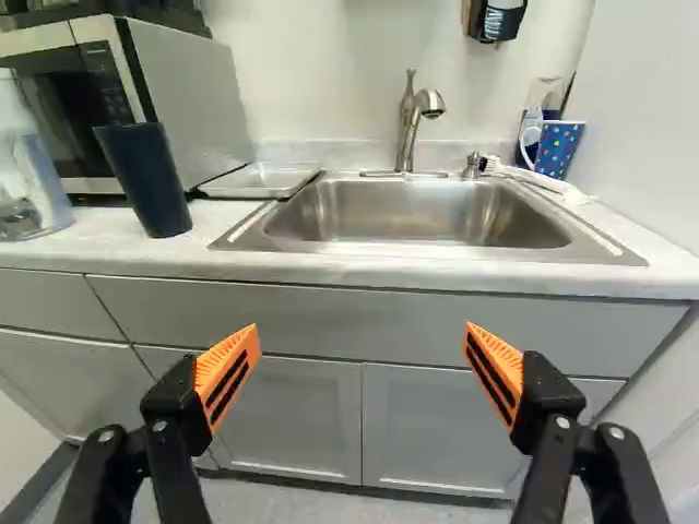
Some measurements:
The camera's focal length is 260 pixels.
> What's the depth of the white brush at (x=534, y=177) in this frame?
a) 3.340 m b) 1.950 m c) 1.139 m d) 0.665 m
d
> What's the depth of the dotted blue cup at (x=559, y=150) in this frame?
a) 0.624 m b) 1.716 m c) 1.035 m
a
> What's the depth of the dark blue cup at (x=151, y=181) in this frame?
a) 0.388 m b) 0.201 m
a
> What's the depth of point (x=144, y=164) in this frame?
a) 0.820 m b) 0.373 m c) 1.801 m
b
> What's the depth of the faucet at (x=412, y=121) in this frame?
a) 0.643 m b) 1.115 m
a
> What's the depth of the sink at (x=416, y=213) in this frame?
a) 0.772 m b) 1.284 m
a
